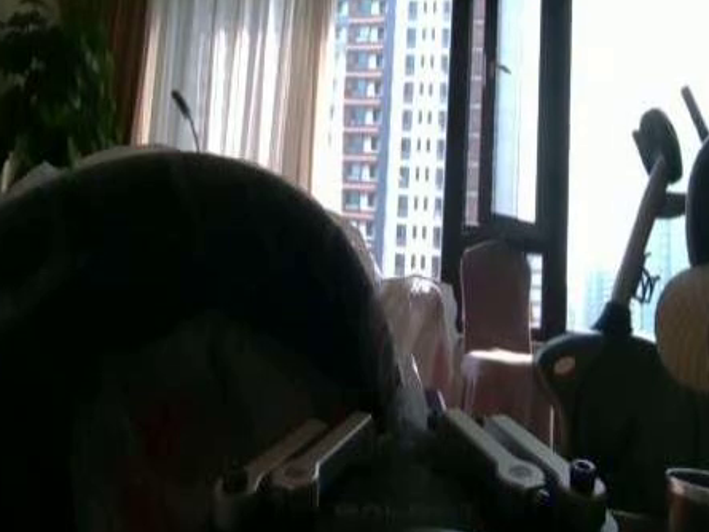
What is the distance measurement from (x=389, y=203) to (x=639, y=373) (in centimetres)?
163.6

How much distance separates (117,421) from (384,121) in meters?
3.190

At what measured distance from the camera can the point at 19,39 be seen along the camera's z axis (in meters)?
2.552

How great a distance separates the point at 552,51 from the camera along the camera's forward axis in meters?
3.225

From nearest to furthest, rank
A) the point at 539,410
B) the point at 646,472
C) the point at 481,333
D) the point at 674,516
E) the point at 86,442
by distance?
the point at 86,442 → the point at 674,516 → the point at 646,472 → the point at 539,410 → the point at 481,333

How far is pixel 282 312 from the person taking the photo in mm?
230

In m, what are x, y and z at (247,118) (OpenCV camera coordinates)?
(-0.677, -0.702, 3.261)

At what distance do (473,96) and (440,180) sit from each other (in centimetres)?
45.7

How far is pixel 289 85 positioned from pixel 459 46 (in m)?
1.109

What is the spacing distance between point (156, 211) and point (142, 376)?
0.052 m

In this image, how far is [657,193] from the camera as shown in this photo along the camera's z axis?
208.7cm

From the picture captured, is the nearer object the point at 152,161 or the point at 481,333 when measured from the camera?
the point at 152,161

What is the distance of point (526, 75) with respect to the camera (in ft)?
10.569

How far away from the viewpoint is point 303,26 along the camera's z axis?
3246 mm

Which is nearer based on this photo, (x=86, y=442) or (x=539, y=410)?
(x=86, y=442)

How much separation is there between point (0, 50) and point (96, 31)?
457 millimetres

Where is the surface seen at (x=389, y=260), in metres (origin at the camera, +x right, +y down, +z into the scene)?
(0.210, -0.029, 3.139)

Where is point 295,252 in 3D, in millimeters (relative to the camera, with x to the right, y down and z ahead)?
(-26, -5, 226)

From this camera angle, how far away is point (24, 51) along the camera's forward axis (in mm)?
2565

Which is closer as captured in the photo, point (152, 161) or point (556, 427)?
point (152, 161)

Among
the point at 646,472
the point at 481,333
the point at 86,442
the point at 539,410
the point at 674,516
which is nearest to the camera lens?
the point at 86,442

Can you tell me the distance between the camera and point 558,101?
3.187 meters

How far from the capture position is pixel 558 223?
311.5 cm
